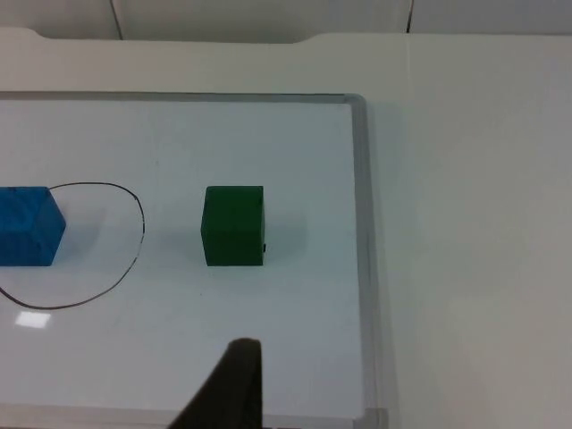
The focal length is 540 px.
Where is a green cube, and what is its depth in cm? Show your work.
Location: (233, 212)
Edges: (232, 186), (232, 264)
Size in the image = 264 - 186 = 78 px
Real size ~ 6.8 cm
Distance = focal length * real size / size in the image = 540 * 6.8 / 78 = 47.1 cm
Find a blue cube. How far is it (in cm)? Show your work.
Location: (32, 222)
Edges: (33, 187), (33, 265)
Size in the image = 265 - 187 = 78 px
Real size ~ 6.7 cm
Distance = focal length * real size / size in the image = 540 * 6.7 / 78 = 46.4 cm
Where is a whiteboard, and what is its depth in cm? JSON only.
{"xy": [139, 348], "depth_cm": 42.5}
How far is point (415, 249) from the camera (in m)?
0.48
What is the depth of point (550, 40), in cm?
70.0
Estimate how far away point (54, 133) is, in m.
0.60
